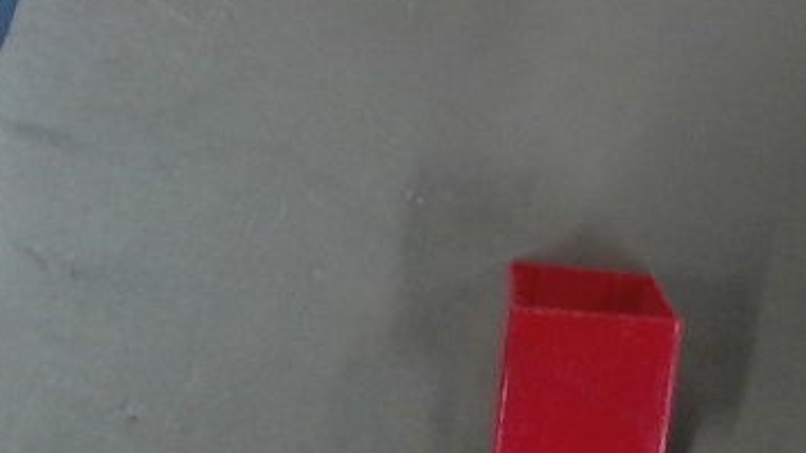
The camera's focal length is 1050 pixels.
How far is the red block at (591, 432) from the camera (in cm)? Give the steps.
True size ≈ 3.1 cm
Endpoints: (498, 423), (666, 440)
Size in pixels = √((666 − 498)² + (440 − 423)²) = 169 px
Distance = focal length × true size ÷ size in pixels = 1050 × 3.1 ÷ 169 = 19.3 cm
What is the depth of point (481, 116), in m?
0.214
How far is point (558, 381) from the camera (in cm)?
18.7
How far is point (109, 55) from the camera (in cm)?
21.3
